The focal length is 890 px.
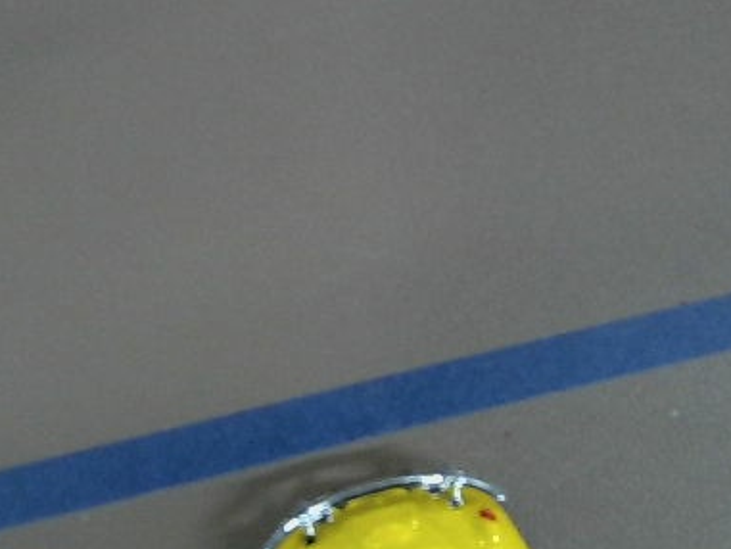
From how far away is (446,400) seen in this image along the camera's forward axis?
0.549 ft

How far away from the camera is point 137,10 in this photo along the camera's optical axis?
0.557 feet

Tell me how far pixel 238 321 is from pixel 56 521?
0.049 metres

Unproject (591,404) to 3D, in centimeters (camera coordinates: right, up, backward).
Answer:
(4.4, -2.5, -16.9)

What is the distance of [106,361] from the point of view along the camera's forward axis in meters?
0.164

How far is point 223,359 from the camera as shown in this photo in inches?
6.50

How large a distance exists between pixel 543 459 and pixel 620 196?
5.3 cm

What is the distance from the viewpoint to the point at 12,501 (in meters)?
0.161

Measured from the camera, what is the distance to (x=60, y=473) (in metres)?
0.162

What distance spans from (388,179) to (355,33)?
28mm

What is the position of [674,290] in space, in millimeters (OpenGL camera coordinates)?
(60, -3, -172)

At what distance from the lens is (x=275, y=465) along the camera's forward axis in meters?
0.164

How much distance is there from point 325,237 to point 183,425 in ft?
0.144

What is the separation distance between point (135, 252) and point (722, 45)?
0.398 ft

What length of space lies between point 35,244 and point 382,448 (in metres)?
0.075

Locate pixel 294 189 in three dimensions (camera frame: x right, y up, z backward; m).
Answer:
(-0.013, 0.016, -0.168)

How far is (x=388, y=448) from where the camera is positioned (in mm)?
166

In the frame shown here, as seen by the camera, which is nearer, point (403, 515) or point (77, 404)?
point (403, 515)

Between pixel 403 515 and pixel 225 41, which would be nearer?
pixel 403 515

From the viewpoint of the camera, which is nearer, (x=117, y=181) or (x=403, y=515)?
(x=403, y=515)

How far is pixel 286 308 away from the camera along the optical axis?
16.7 centimetres
